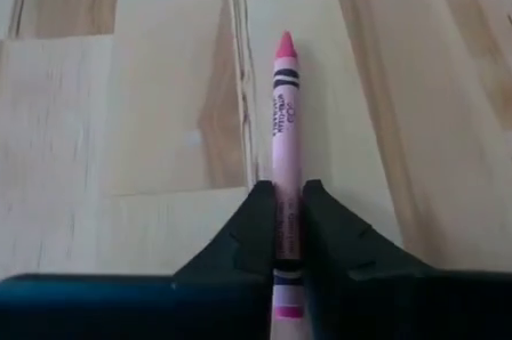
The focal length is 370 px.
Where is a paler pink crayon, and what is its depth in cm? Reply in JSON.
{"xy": [287, 166], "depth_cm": 8.7}
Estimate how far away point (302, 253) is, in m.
0.082
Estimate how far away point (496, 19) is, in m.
0.107
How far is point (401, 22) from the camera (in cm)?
10.6
